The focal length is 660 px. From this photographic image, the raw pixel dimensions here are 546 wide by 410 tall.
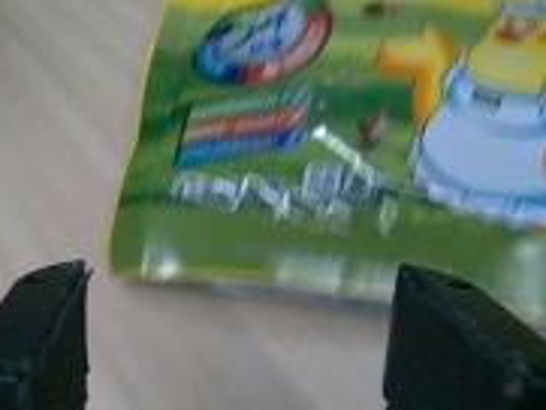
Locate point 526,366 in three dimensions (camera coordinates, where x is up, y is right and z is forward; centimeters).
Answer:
(-1.7, 2.6, 7.2)

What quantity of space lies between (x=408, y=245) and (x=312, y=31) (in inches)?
2.81

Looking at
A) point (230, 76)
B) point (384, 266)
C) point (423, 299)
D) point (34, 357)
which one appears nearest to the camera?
point (34, 357)

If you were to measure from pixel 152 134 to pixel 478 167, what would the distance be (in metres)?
0.088

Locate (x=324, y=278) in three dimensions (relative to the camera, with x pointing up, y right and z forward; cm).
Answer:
(-1.8, 1.2, 16.1)

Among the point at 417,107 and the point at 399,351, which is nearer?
the point at 399,351

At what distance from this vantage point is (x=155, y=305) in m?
0.175

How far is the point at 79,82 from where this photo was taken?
22.5 cm

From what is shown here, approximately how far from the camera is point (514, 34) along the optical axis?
0.196m

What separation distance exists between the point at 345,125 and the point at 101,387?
93 millimetres

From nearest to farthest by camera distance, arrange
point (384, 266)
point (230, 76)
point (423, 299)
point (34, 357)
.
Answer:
point (34, 357) → point (423, 299) → point (384, 266) → point (230, 76)

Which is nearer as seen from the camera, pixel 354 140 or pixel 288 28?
pixel 354 140

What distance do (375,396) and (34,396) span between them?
10.9cm

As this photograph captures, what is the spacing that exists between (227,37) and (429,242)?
0.289 ft

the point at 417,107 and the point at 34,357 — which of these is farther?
the point at 417,107

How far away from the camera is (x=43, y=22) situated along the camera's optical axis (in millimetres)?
243

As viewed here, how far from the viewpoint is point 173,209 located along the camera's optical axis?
17.3cm

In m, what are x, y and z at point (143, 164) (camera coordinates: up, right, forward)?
(0.012, -0.037, 0.186)

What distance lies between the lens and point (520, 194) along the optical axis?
0.549ft

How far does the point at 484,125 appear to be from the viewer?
176mm

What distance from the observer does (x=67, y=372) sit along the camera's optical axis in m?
0.078

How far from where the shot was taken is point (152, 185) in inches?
7.05

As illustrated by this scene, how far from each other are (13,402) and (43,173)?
15.0 centimetres
